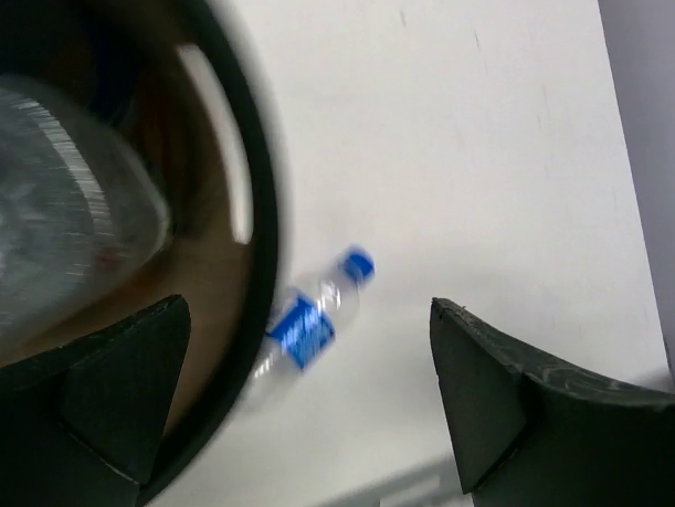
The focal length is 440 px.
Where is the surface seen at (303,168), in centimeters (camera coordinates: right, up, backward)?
(-3.3, 8.0, -40.9)

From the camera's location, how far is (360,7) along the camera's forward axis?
18.21 inches

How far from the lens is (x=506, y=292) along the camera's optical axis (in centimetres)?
51.4

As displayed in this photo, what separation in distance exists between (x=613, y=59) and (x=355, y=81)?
1.728 ft

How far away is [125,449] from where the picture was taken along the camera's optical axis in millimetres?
101

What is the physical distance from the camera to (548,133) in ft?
1.908

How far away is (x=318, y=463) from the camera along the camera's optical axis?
38.4cm

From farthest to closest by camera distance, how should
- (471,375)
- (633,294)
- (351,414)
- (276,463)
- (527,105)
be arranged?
(633,294) > (527,105) > (351,414) > (276,463) > (471,375)

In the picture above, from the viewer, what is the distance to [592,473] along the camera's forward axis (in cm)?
6.1

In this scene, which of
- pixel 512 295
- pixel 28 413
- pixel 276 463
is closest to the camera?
pixel 28 413

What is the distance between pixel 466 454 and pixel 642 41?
2.669ft

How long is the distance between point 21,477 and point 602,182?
715 mm

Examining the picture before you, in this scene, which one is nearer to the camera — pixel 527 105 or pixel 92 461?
pixel 92 461

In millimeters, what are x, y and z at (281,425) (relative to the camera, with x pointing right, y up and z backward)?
(-49, -149, -372)

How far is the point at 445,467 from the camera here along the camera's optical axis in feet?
1.462

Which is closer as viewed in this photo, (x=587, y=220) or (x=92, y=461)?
(x=92, y=461)

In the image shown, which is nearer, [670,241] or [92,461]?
[92,461]

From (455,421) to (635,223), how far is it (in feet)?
2.219

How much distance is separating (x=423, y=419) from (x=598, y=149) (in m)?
0.466

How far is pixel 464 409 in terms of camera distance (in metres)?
0.113

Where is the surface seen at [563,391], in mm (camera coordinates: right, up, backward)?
(37, -22, -71)

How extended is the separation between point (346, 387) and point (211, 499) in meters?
0.146

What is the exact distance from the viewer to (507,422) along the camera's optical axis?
86mm
